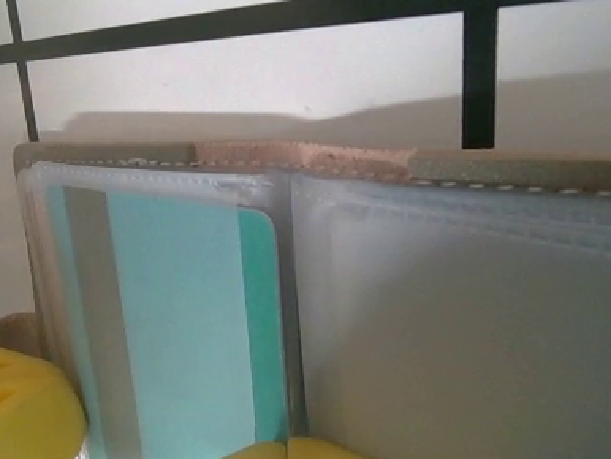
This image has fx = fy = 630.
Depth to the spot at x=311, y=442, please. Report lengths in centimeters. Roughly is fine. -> roughly 9 centimeters
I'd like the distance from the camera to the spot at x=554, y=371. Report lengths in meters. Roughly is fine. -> roughly 0.07 meters
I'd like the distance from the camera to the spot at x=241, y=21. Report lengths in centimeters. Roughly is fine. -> roughly 9 centimeters
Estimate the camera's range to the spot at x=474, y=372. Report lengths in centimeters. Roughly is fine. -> roughly 7 centimeters
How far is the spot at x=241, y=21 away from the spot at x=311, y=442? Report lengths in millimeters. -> roughly 61 millimeters
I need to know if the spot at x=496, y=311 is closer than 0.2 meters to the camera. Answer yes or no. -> yes
